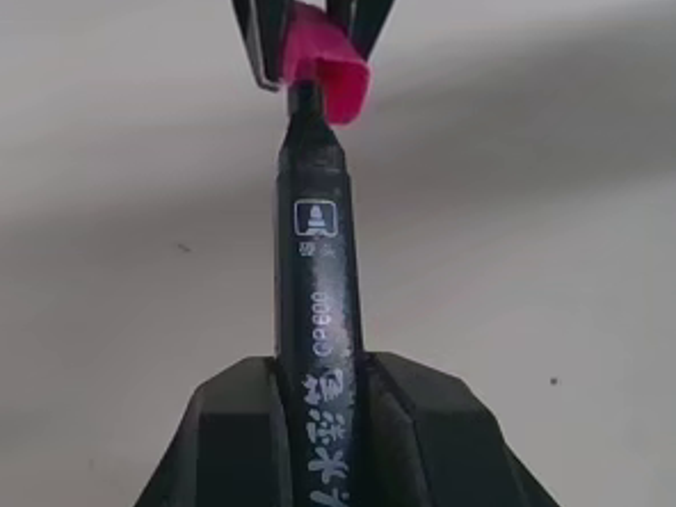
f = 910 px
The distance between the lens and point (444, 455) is 7 cm.
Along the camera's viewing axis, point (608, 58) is 34 cm out.
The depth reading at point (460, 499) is 7 cm.
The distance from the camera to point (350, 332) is 9 cm.
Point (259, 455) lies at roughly 7 cm from the camera.
